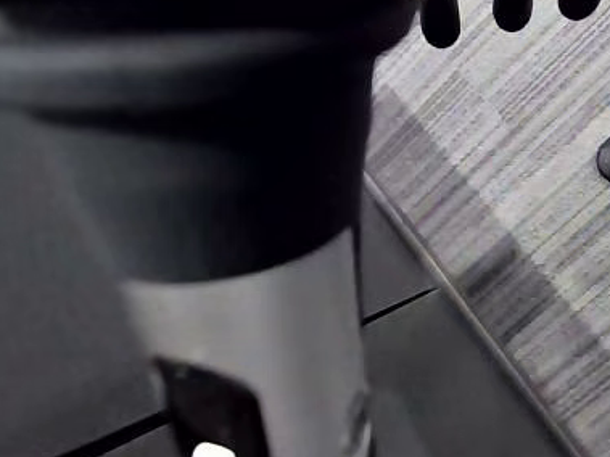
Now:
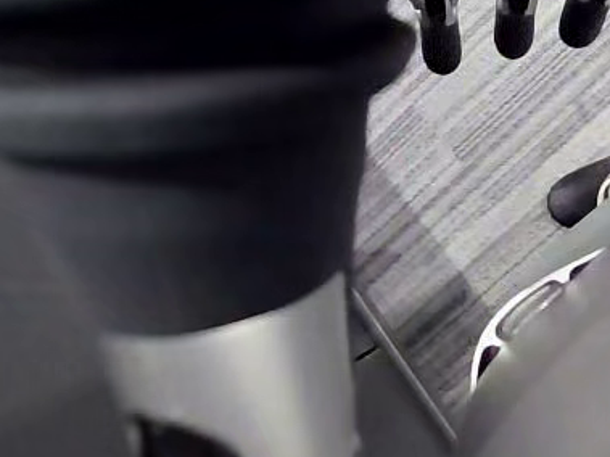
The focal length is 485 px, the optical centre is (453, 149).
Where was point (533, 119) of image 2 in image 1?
[580, 79]
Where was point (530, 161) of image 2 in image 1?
[577, 121]
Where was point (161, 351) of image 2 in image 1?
moved
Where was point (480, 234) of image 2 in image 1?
[528, 194]
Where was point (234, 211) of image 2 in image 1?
on the gripper
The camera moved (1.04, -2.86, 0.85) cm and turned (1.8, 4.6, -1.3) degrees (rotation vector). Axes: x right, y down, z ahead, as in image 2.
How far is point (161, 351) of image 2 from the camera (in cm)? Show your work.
Match in image 1: it moved, so can't triangulate
Depth by eye ≈ 6.8 cm
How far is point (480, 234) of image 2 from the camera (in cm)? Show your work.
Match in image 1: (528, 194)
Lens distortion: small
Corrected for the turn = (528, 194) rotated by (-1.8, -4.6, 1.3) degrees = (488, 210)
Parallax in y = 210 − 234 = -24 px
Pixels from centre = 210 − 149 = 61 px
Depth = (focal length × move down − pixels from centre × move ahead) / parallax = (485 × (-2.86) − 61 × 0.85) / (-24) = (-1387.1 − 51.85) / (-24) = -1438.95 / (-24) = 60.0 cm
